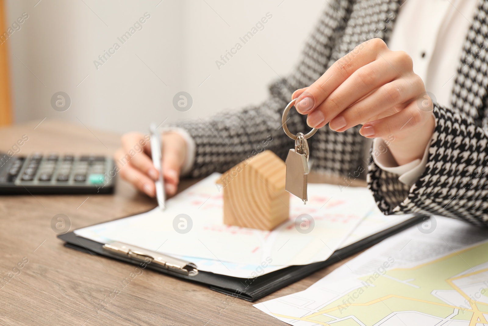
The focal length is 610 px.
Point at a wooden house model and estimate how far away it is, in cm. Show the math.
Position in the image: (256, 193)
Edge pixels: (247, 226), (266, 150)
Span in pixels = sqrt((266 - 247)**2 + (226 - 150)**2) = 78 px
Actual span ~ 7.9 cm
Distance = focal length * actual span / span in pixels = 610 * 7.9 / 78 = 61.8 cm
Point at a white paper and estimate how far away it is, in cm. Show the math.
Position in the image: (241, 239)
Edge pixels: (77, 234), (363, 217)
Span in pixels = sqrt((363 - 77)**2 + (234 - 217)**2) = 287 px
Actual span ~ 28.5 cm
Distance = focal length * actual span / span in pixels = 610 * 28.5 / 287 = 60.6 cm
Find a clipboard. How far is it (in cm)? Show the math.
Position in the image: (230, 282)
Edge pixels: (66, 247), (423, 217)
Span in pixels = sqrt((423 - 66)**2 + (247 - 217)**2) = 358 px
Actual span ~ 31.2 cm
Distance = focal length * actual span / span in pixels = 610 * 31.2 / 358 = 53.2 cm
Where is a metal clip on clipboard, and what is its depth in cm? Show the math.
Position in the image: (153, 257)
Edge pixels: (103, 245), (197, 271)
Span in pixels = sqrt((197 - 103)**2 + (271 - 245)**2) = 98 px
Actual span ~ 8.7 cm
Distance = focal length * actual span / span in pixels = 610 * 8.7 / 98 = 54.2 cm
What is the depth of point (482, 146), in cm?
59.1
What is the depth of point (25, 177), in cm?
73.6
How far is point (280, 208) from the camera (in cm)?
61.4
